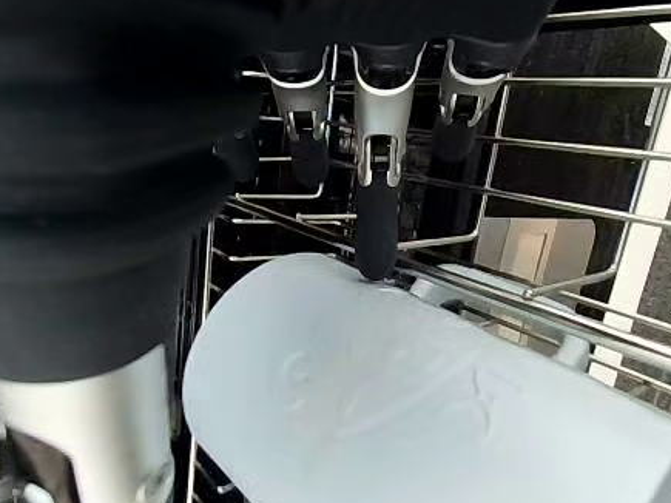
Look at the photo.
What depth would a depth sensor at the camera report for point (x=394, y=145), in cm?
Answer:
13.6
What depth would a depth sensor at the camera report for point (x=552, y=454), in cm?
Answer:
9.6
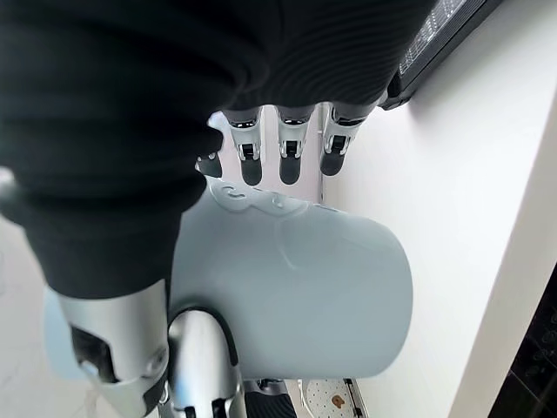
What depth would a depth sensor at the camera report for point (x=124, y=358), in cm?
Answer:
7.8
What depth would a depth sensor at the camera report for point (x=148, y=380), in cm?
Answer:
8.6
